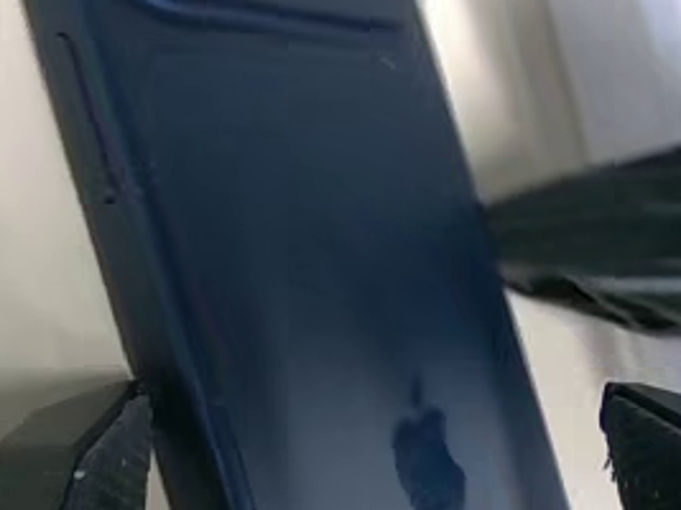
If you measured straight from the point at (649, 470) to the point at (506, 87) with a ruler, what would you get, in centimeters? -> 11.4 cm.
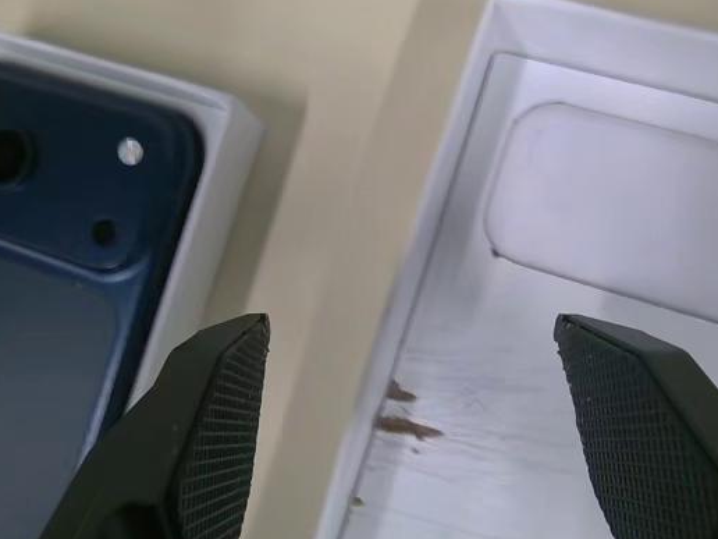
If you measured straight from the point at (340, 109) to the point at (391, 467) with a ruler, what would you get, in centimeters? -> 9.6 cm.
